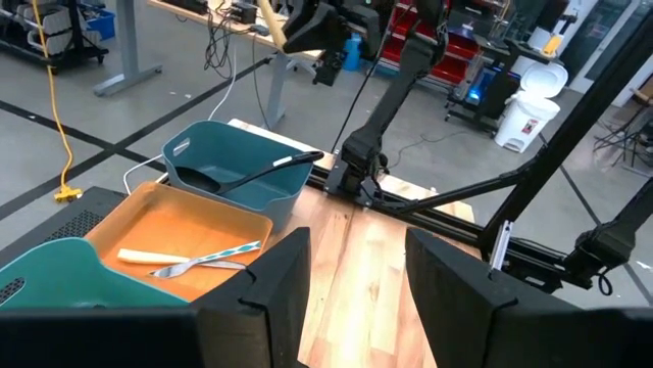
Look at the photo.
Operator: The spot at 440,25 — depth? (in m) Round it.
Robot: approximately 0.7 meters
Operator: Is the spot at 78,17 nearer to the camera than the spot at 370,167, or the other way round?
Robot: the spot at 370,167
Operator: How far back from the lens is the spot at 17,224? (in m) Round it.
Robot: approximately 1.5 meters
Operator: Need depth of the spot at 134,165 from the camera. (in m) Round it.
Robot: approximately 2.0 meters
